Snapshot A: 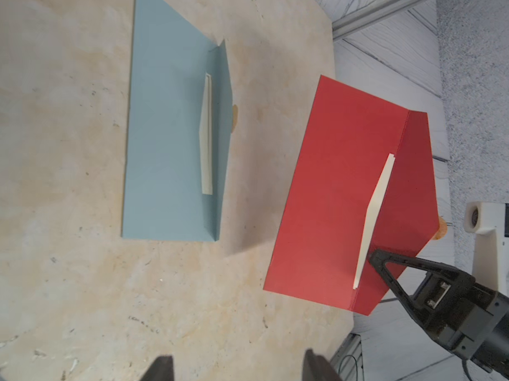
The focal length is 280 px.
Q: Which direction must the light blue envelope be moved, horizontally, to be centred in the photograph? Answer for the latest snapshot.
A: Right.
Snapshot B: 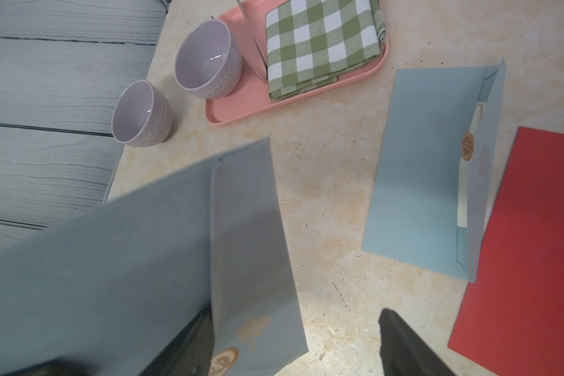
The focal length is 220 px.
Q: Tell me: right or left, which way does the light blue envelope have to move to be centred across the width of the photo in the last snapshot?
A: Left.
